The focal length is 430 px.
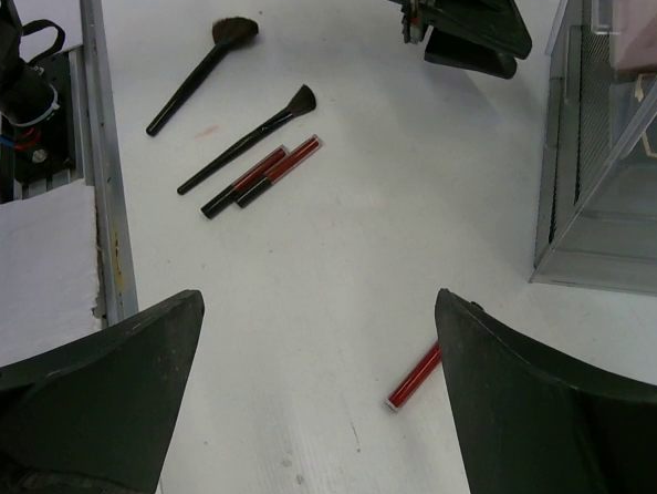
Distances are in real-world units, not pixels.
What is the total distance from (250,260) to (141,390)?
0.30m

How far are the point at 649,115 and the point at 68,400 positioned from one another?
217mm

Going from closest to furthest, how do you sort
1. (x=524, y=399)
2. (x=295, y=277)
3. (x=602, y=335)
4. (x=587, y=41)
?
(x=524, y=399), (x=587, y=41), (x=602, y=335), (x=295, y=277)

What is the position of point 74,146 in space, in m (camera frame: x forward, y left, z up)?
(0.515, 0.300, 0.118)

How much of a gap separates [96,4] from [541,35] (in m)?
0.60

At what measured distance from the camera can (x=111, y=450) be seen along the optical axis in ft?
0.29

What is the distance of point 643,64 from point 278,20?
0.43 meters

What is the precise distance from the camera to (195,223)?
43.3 cm

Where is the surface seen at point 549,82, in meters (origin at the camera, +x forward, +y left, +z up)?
(0.421, -0.217, 0.161)

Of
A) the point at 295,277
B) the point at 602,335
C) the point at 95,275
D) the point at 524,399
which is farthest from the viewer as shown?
the point at 95,275

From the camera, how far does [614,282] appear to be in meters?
0.32

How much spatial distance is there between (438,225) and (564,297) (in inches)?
4.55

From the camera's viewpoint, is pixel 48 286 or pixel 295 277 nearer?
pixel 295 277

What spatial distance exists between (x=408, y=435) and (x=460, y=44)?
1.031 feet

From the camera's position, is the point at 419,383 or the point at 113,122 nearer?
the point at 419,383

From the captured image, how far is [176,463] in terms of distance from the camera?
13.31 inches

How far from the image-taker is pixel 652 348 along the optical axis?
0.30 meters

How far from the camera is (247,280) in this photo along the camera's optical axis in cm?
39.4

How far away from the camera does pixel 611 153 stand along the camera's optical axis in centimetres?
20.0

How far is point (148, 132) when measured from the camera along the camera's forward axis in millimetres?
489

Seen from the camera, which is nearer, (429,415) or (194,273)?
(429,415)

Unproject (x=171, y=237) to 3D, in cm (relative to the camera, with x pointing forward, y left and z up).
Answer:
(43.1, 15.5, 0.9)

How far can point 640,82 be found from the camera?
8.90 inches
